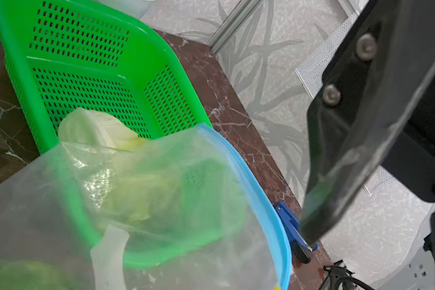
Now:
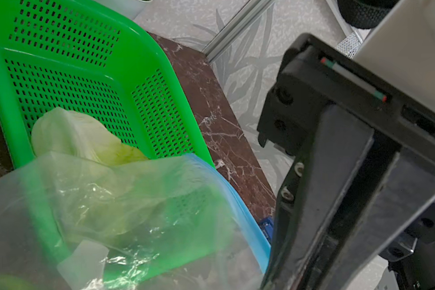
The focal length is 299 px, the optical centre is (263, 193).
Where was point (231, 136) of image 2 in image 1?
[240, 125]
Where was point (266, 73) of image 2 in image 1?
[271, 60]
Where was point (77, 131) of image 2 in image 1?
[98, 128]
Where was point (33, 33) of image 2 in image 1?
[50, 40]
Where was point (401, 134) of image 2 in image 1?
moved
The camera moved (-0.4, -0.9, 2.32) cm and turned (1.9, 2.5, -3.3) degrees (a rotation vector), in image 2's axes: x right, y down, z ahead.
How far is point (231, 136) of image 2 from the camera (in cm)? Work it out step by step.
Match in image 1: (240, 125)
Lens distortion: small
With the camera's turn undone = (240, 125) rotated by (-1.9, -2.5, 3.3) degrees = (231, 134)
Parallax in y = 134 - 136 = -2 px, too small to triangulate
Estimated depth ~ 79.3 cm
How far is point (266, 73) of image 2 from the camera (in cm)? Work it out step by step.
Match in image 1: (271, 60)
Lens distortion: small, but non-square pixels can throw off triangulation
Estimated depth ~ 86.5 cm
